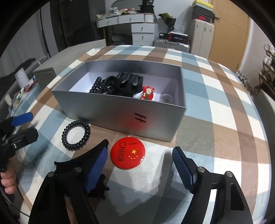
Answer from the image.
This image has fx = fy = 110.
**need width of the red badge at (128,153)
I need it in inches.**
Around 1.7 inches, I'd say.

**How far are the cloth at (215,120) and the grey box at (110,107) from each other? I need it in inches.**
I get 6.8 inches.

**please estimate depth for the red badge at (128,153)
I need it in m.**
The camera is 0.121 meters from the red badge at (128,153).

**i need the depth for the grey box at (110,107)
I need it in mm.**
109 millimeters or so.

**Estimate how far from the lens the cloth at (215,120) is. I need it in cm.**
Roughly 15.5 centimeters.

